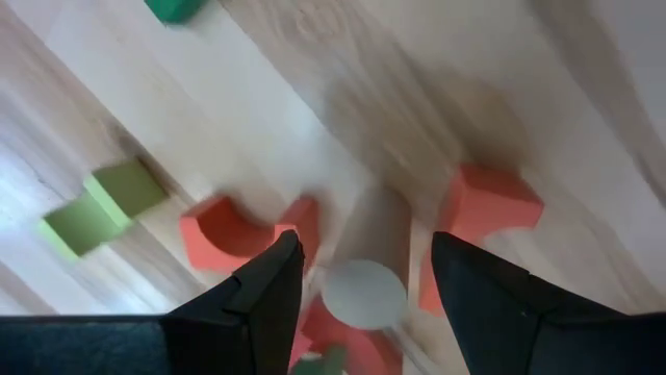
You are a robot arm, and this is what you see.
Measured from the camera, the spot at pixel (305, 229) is 0.159 meters away.
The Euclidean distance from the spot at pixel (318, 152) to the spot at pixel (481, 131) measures 0.073 meters.
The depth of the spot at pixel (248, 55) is 0.152 meters.
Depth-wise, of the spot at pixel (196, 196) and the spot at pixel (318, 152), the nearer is the spot at pixel (318, 152).
